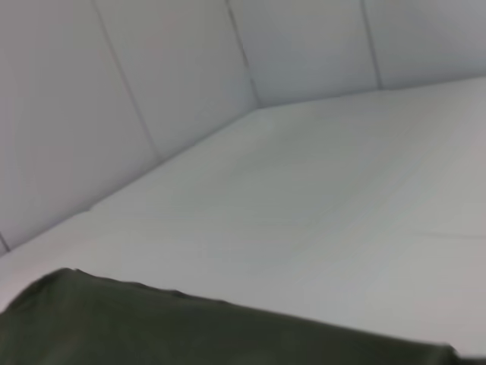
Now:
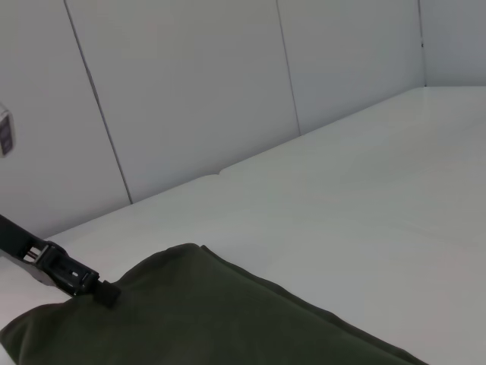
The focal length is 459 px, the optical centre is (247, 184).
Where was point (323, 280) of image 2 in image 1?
[171, 270]
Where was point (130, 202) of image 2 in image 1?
[7, 250]
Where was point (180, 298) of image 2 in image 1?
[57, 310]
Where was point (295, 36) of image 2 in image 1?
[140, 80]
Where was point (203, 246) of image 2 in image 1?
[77, 269]
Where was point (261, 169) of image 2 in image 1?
[127, 198]
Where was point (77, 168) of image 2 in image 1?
out of view
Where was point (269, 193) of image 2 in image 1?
[133, 216]
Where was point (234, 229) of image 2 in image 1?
[102, 250]
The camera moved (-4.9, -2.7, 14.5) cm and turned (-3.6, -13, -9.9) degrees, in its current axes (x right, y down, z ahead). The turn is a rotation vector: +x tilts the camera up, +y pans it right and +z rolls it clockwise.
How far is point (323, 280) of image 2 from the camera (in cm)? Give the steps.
In image 1: (171, 270)
Lens distortion: small
Corrected for the turn = (171, 270) rotated by (3.6, 13, 9.9) degrees = (265, 234)
Disparity in x = 265 - 323 = -58 px
Pixels from centre = 265 - 247 = 18 px
Depth = (focal length · move right - pixels from centre · move ahead) / disparity = (459 · (-4.9) - 18 · 14.5) / (-58) = (-2249.1 - 261) / (-58) = -2510.1 / (-58) = 43.3 cm
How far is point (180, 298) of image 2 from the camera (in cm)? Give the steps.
In image 1: (57, 310)
Lens distortion: small
Corrected for the turn = (57, 310) rotated by (3.6, 13, 9.9) degrees = (157, 249)
Disparity in y = 249 - 298 = -49 px
Pixels from centre = 249 - 184 = 65 px
Depth = (focal length · move down - pixels from centre · move ahead) / disparity = (459 · (-2.7) - 65 · 14.5) / (-49) = (-1239.3 - 942.5) / (-49) = -2181.8 / (-49) = 44.5 cm
